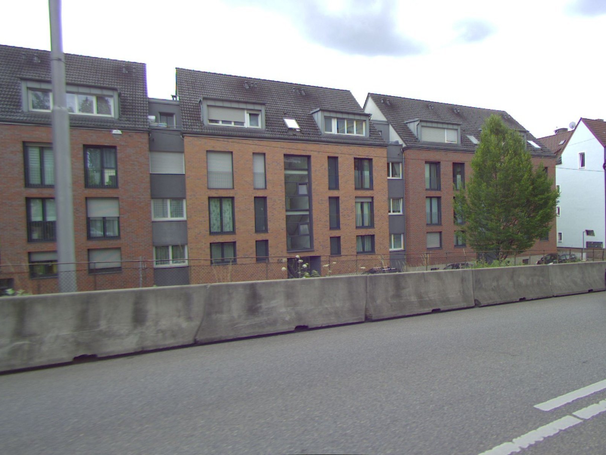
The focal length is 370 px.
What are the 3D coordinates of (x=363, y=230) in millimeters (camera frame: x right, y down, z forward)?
(4626, 214, 27926)

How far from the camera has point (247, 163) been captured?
80.0 feet

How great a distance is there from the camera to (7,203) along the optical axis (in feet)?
65.9

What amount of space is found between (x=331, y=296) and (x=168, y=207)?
19.3 meters

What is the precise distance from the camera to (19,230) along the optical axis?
799 inches

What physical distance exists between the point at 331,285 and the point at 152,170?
63.9 ft

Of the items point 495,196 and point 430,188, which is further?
point 430,188

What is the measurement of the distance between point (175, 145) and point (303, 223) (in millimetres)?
10166

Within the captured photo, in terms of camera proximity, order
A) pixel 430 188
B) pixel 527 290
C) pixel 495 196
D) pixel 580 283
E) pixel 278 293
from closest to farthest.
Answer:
pixel 278 293
pixel 527 290
pixel 580 283
pixel 495 196
pixel 430 188

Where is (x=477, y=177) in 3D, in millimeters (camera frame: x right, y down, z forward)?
(7667, -2125, 15942)

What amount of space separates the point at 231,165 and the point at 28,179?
10588mm

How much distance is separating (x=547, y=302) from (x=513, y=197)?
7.91m

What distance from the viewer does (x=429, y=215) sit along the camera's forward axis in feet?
98.8

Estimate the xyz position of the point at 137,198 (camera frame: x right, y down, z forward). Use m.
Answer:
(-9.51, -1.57, 22.21)

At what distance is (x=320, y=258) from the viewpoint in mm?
26349

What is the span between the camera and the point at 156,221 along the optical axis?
76.4 ft

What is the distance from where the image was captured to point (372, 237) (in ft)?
91.4

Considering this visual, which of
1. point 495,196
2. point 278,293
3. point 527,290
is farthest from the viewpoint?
point 495,196

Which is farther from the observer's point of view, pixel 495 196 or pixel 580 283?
pixel 495 196

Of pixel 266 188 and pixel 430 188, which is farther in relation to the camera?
pixel 430 188

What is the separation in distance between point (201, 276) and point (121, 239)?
490 centimetres

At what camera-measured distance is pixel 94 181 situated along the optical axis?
21.7 m

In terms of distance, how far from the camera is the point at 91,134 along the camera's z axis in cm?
2133
